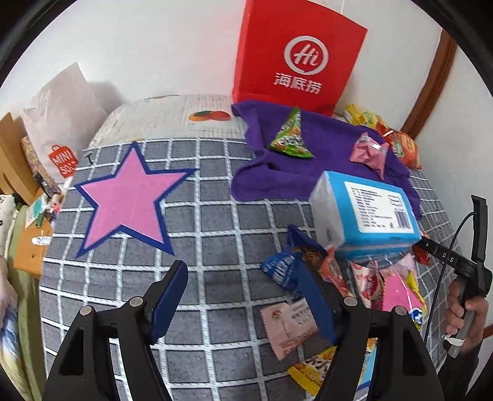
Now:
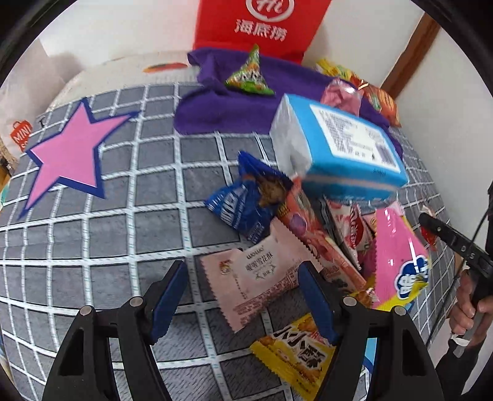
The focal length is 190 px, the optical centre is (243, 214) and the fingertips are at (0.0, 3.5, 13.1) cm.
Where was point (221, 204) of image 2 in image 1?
[274, 268]
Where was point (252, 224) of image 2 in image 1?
[297, 284]
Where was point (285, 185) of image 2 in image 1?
[322, 254]
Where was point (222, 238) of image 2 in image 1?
[273, 294]
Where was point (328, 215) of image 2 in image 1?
[351, 273]
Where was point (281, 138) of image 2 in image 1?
[320, 211]
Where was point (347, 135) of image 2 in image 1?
[372, 208]
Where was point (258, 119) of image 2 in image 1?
[301, 189]
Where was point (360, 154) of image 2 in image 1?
[381, 226]
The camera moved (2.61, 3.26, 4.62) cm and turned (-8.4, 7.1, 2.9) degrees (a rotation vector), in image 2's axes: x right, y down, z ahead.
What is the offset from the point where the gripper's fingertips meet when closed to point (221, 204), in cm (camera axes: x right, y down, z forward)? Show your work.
In image 1: (274, 268)
Lens distortion: too large to triangulate
Estimated depth ≈ 14.0 cm
Right of the camera = (x − centre x) × depth / focal length = (221 − 243) × 14.0 / 190 = -1.6 cm
Down from the camera = (y − centre y) × depth / focal length = (204 − 214) × 14.0 / 190 = -0.7 cm
From the fingertips = (right, down, depth) − fingertips = (-1.6, -0.7, 14.0) − (0.0, 3.5, 13.1) = (-1.6, -4.2, 0.9) cm
Would closing now pinch that exact spot? no
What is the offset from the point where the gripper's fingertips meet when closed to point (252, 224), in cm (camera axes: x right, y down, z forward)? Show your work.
In image 1: (297, 284)
Lens distortion: too large to triangulate
Estimated depth ≈ 13.7 cm
Right of the camera = (x − centre x) × depth / focal length = (252 − 243) × 13.7 / 190 = 0.6 cm
Down from the camera = (y − centre y) × depth / focal length = (224 − 214) × 13.7 / 190 = 0.7 cm
From the fingertips = (right, down, depth) − fingertips = (0.6, 0.7, 13.7) − (0.0, 3.5, 13.1) = (0.6, -2.8, 0.6) cm
Would closing now pinch that exact spot? no
